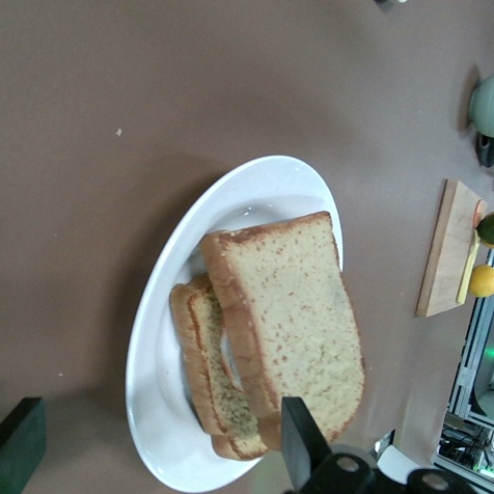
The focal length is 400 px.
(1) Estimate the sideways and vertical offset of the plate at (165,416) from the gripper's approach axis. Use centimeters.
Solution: The gripper should go 0.3 cm left and 3.3 cm down.
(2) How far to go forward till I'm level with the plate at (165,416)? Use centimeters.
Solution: Looks like 5.5 cm.
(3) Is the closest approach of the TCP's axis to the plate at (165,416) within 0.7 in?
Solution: No
